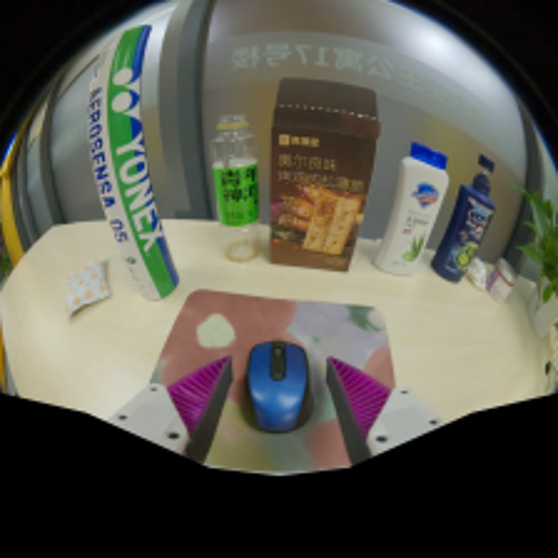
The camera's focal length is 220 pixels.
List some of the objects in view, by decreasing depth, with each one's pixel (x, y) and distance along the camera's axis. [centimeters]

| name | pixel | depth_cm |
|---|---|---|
| floral mouse pad | [210, 327] | 23.9 |
| clear plastic bottle | [235, 148] | 22.2 |
| white bottle | [422, 185] | 21.3 |
| brown snack box | [322, 133] | 19.0 |
| blue computer mouse | [280, 397] | 14.8 |

